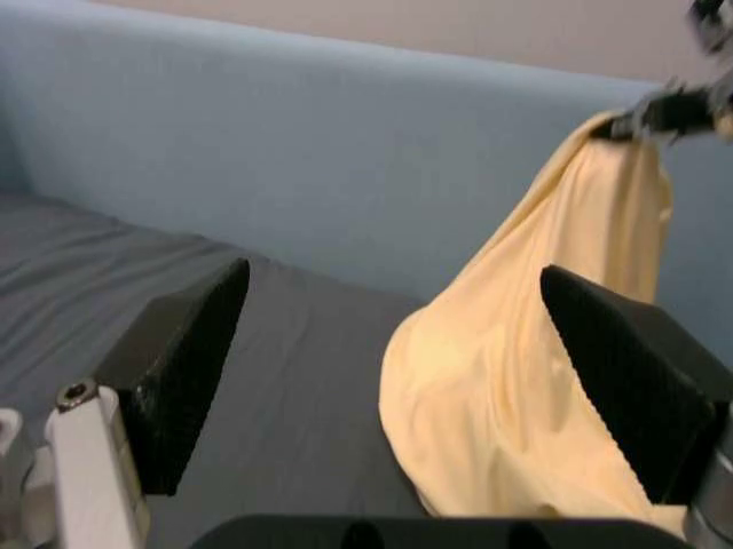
(1) What's the camera's distance to the spot at pixel (178, 128)? Round it.
Solution: 85 cm
(2) How far away does the spot at pixel (711, 373) sit from the point where this was shot? Round it.
Solution: 8 cm
(3) The spot at pixel (381, 152): how much farther than the spot at pixel (465, 383)? Round it.
Solution: 34 cm
